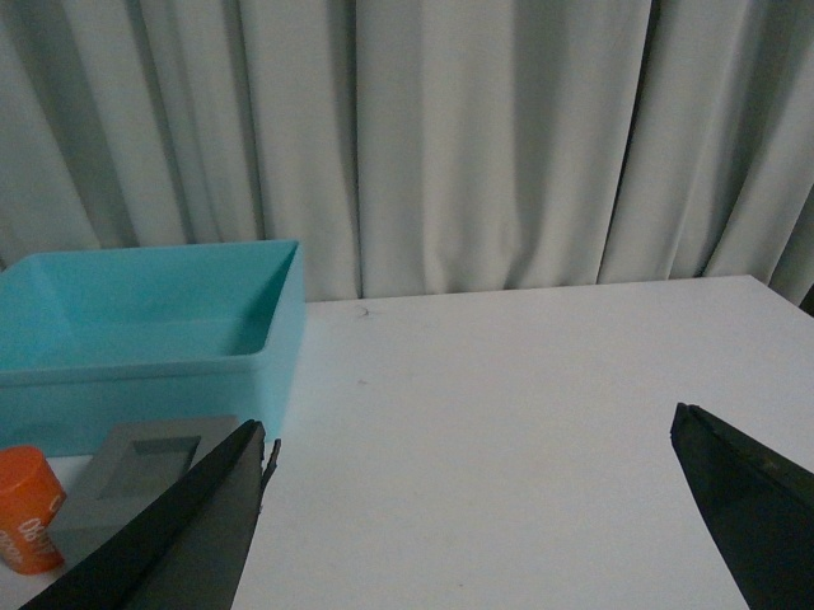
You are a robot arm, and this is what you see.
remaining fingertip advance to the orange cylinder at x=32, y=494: 5.8 in.
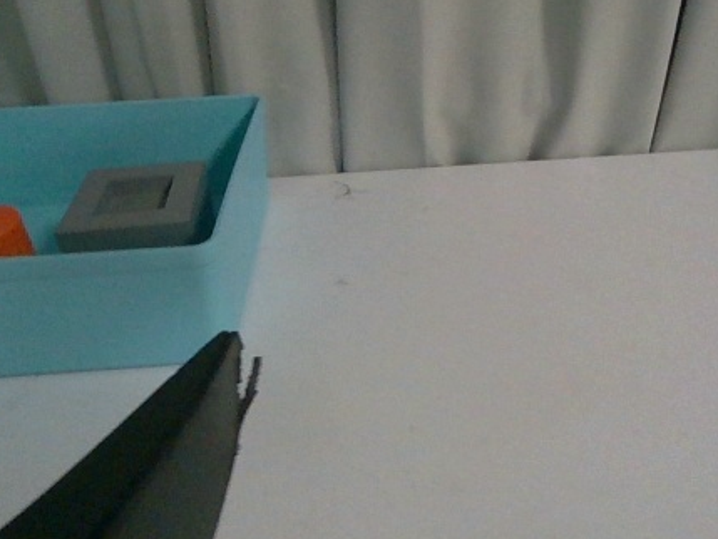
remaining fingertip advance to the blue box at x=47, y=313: 9.6 in.
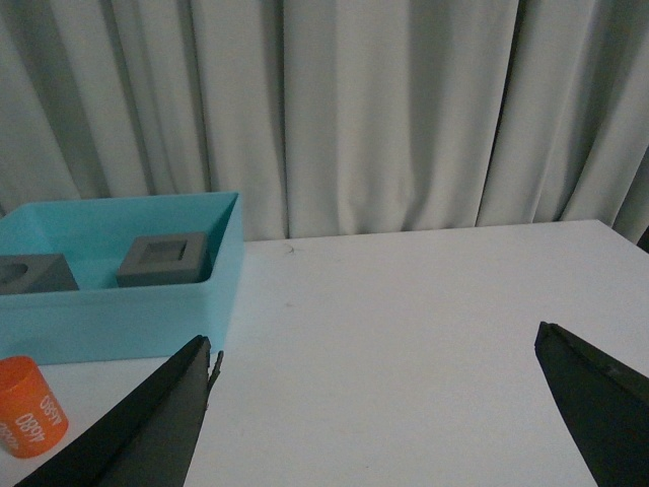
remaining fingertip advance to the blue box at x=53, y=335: 9.4 in.
